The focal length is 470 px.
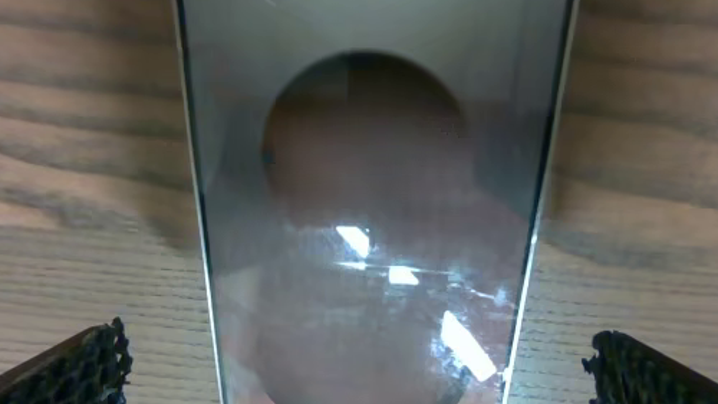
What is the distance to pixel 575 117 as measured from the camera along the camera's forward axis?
103 mm

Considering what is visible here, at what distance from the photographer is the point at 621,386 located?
0.281 feet

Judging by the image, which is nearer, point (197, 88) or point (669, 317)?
point (197, 88)

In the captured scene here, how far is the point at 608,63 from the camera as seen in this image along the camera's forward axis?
0.323 feet

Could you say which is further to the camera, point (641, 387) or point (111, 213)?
point (111, 213)

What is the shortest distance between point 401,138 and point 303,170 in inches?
0.86

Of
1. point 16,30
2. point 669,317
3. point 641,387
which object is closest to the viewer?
point 641,387

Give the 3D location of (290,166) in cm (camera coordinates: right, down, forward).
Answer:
(-1.4, -0.8, 10.0)

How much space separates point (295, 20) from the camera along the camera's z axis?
89 mm

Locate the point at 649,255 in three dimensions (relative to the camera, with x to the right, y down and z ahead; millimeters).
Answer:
(74, 13, 116)

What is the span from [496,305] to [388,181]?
0.04 metres

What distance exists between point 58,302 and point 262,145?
79 mm

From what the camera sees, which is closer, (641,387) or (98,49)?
(641,387)

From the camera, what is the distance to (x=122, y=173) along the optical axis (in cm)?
11.4

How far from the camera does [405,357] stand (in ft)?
0.39

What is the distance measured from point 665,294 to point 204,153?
120 millimetres

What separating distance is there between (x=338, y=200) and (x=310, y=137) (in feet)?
0.05

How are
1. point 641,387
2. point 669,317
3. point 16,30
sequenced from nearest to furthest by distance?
point 641,387
point 16,30
point 669,317

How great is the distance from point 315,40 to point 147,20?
0.128ft

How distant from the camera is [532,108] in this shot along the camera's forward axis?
3.63 inches

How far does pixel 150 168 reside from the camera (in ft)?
0.37

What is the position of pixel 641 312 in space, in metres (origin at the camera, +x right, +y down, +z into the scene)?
(0.075, 0.030, 0.122)

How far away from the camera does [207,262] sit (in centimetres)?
11.2
